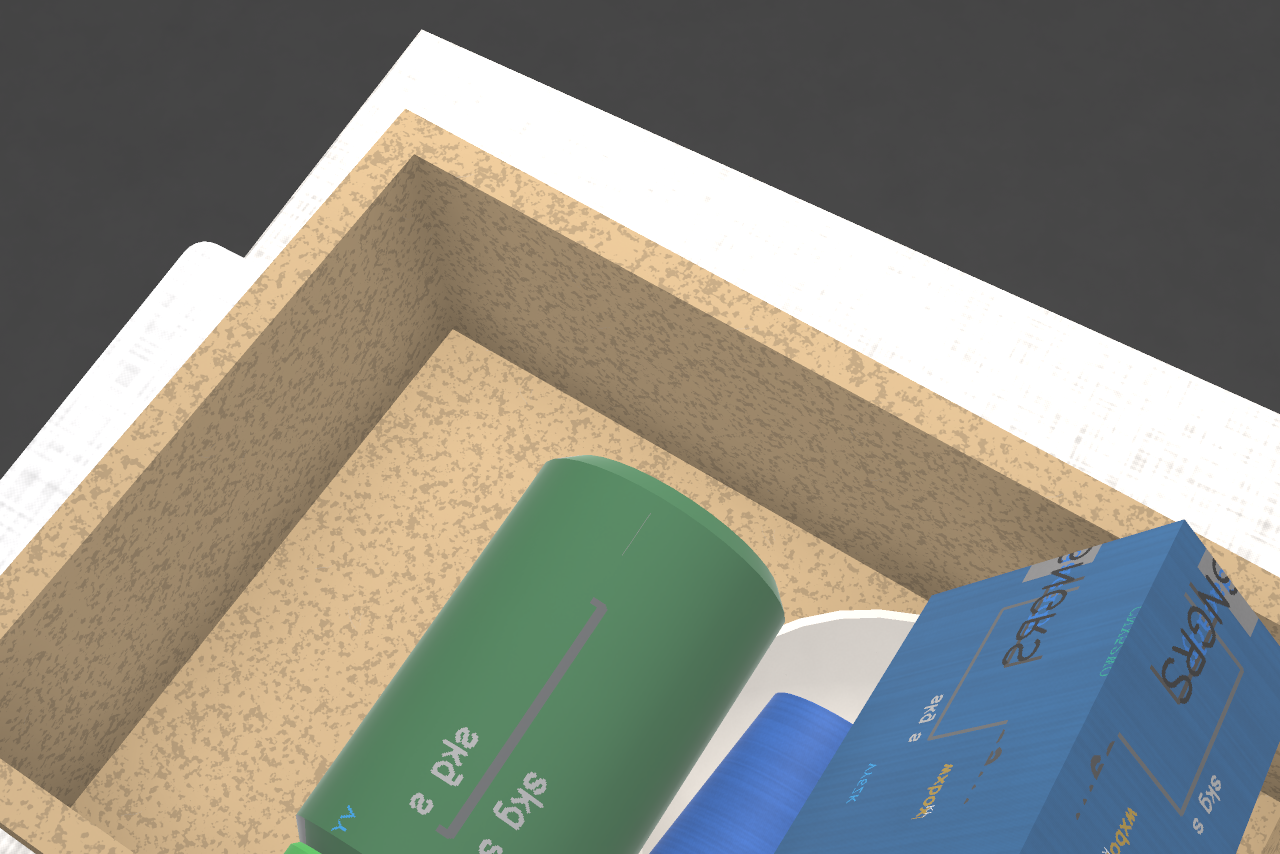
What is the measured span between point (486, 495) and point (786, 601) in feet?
0.39

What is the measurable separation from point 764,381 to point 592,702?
15.5cm

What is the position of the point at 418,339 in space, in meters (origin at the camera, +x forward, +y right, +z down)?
(0.684, -0.084, -0.033)

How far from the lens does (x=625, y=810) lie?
1.564 ft

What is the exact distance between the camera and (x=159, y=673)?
632 millimetres

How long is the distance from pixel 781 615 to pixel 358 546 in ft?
0.70

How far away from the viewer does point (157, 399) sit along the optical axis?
0.56 m

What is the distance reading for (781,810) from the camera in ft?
1.69

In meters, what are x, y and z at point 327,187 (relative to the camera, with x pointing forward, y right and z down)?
(0.743, -0.130, -0.099)

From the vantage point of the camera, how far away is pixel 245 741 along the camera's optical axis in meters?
0.63

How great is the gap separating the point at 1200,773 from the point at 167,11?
1.73 meters

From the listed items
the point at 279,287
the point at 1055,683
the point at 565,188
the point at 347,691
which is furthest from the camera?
the point at 565,188

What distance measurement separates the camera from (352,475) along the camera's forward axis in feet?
2.23

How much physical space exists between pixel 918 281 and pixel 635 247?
17.4 centimetres

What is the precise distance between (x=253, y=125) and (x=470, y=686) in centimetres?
151.7

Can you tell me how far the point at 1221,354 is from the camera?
174.7cm

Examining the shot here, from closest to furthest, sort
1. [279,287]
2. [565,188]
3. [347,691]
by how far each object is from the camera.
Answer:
[279,287] → [347,691] → [565,188]

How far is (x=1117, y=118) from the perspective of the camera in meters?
1.88

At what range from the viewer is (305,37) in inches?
76.63

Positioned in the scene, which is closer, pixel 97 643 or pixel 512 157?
pixel 97 643

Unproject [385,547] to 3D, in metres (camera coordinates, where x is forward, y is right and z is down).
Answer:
(0.666, -0.094, 0.045)

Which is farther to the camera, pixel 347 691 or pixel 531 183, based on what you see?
pixel 347 691
